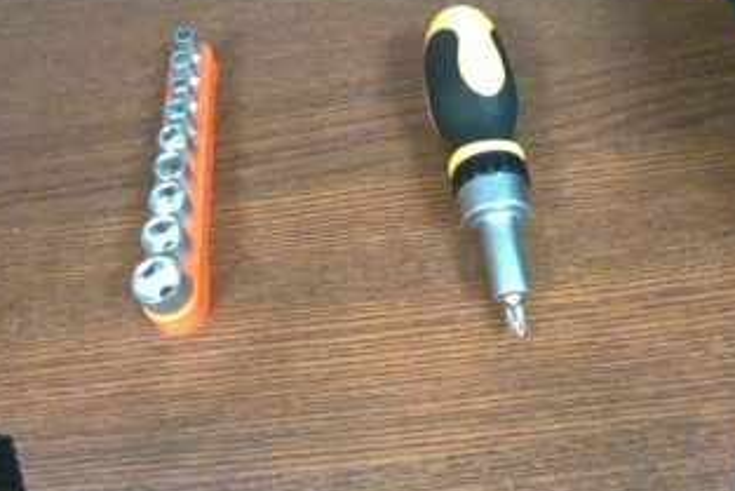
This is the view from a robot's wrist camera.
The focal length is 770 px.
The physical width of the yellow-and-black screwdriver @ column 470, row 81 comes out to 1 inch.
The camera is separated from the yellow-and-black screwdriver @ column 470, row 81 by 10 inches.
